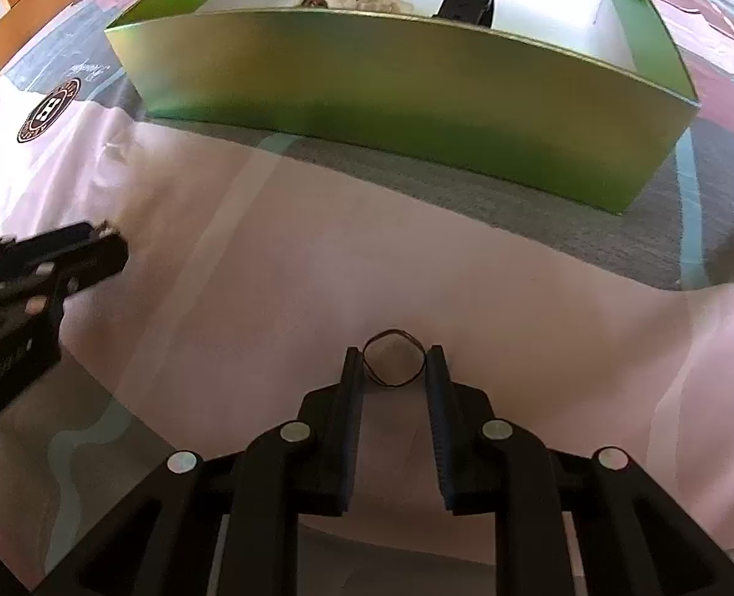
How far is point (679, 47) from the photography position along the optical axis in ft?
0.653

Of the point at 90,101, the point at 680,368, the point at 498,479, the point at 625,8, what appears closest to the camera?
the point at 498,479

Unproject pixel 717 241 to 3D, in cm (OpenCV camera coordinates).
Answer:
(18.1, -2.4, 13.4)

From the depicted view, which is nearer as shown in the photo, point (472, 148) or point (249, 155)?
point (472, 148)

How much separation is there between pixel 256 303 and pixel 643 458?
0.534ft

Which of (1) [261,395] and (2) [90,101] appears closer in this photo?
(1) [261,395]

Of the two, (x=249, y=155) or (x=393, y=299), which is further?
(x=249, y=155)

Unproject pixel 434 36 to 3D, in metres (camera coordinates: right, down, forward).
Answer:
(0.021, -0.084, 0.100)

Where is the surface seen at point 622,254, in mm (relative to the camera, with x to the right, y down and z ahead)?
(110, -17, 138)

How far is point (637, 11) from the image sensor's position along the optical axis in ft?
0.403

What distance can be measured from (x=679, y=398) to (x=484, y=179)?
0.128 m

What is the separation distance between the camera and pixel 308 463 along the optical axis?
76mm

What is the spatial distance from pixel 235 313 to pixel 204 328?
1.5cm

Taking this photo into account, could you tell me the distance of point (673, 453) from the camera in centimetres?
10.5

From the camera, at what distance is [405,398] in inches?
5.01

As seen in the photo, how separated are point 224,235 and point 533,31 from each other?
0.803 feet

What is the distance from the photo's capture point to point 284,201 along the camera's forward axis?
0.159 metres

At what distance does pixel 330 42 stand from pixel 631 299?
0.157 m

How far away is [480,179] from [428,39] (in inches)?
2.73

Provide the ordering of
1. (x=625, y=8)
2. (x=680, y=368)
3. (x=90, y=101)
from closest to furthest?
(x=680, y=368)
(x=625, y=8)
(x=90, y=101)

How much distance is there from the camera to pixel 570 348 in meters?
0.127

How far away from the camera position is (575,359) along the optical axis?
12.5 centimetres

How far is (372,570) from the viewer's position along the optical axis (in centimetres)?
10.5
